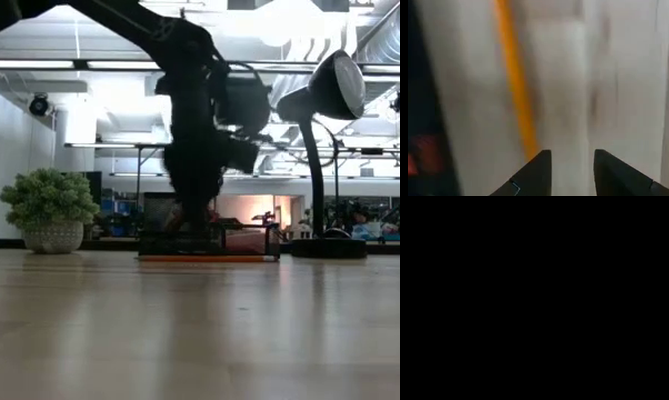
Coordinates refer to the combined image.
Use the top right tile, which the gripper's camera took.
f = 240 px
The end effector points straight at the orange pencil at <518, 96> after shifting 3.0 cm to the left and 2.3 cm up.
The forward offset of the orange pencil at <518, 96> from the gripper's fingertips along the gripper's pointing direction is 2.9 cm.
